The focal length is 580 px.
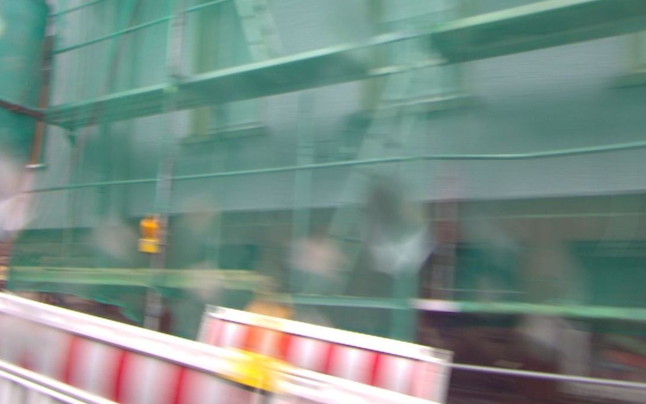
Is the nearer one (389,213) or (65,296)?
(389,213)

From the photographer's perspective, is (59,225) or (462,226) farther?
(59,225)

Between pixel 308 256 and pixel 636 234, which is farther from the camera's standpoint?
pixel 308 256

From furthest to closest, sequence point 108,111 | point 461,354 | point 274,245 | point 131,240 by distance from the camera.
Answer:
1. point 131,240
2. point 108,111
3. point 274,245
4. point 461,354

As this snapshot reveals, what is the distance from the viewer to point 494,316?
392 cm

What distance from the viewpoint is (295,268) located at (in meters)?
5.06

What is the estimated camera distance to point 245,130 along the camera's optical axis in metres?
6.78

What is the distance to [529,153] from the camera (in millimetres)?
4830

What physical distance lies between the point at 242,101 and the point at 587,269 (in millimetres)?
3185

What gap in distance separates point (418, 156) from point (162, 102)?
278 centimetres

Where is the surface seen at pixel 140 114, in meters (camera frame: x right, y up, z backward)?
(-1.86, 0.85, -6.14)

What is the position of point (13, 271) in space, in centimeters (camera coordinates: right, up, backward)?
(-365, -80, -694)

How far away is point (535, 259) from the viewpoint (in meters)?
4.54

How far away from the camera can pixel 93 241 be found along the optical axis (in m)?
7.65

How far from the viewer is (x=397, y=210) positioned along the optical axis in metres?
5.06

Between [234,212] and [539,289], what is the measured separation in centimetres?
336

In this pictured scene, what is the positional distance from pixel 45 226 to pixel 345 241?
3.75 meters

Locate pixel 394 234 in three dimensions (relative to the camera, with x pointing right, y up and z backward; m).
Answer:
(0.60, -0.27, -4.95)

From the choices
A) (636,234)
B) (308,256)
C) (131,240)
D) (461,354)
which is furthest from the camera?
(131,240)

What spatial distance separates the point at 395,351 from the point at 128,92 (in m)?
5.07

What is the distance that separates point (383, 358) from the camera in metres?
4.05

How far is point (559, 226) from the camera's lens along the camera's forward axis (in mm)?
4467

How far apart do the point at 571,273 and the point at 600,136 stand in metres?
1.05
